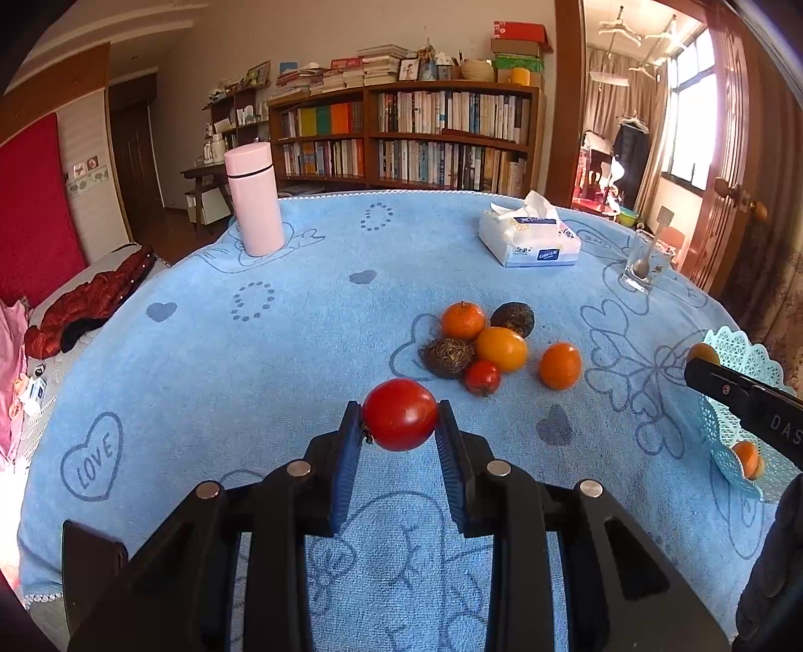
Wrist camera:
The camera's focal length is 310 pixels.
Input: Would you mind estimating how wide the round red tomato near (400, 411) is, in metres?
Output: 0.03 m
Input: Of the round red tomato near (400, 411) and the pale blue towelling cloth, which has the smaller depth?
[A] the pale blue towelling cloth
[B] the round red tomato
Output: B
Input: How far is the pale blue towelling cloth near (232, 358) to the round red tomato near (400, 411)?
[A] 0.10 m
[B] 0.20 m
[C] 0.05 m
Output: B
